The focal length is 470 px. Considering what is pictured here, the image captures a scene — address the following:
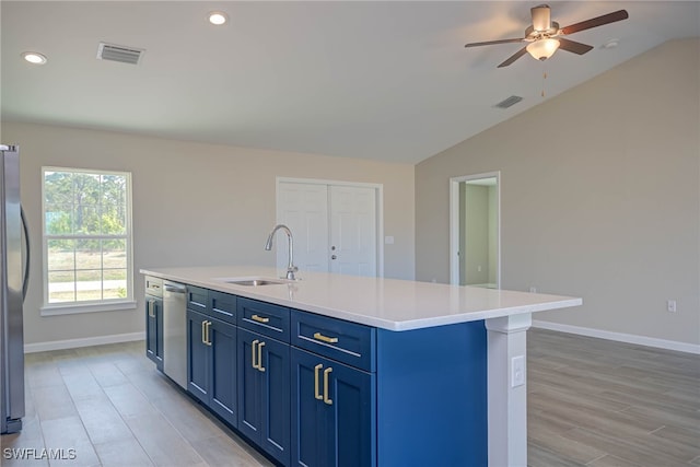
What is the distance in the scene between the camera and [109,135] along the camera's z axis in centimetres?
521

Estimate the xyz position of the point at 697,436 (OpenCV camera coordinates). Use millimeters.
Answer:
(1986, 1164, 2693)

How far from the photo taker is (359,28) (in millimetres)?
3762

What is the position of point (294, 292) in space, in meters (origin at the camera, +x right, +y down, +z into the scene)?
(-0.28, 0.30, 2.41)

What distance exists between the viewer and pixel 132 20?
3.28 m

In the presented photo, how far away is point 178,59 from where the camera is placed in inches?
152

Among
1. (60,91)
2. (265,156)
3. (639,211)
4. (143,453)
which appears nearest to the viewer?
(143,453)

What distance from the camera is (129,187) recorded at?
5320mm

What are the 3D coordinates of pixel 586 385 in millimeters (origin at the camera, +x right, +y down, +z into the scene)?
(1815, 1165, 3609)

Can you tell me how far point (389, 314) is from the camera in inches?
67.6

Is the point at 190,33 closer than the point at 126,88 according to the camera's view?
Yes

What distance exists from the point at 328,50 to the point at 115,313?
144 inches

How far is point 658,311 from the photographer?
4.86 m

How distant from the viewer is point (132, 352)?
4734mm

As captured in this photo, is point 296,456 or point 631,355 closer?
point 296,456

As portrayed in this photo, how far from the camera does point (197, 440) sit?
105 inches

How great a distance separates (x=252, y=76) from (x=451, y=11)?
1.83 meters

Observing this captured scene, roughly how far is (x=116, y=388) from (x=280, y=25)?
3033 mm

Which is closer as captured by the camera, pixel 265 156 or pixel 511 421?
pixel 511 421

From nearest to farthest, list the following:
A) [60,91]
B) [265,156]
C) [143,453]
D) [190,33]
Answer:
[143,453], [190,33], [60,91], [265,156]

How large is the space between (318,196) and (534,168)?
9.79 ft

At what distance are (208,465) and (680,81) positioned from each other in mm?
5358

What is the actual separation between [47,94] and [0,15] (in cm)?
118
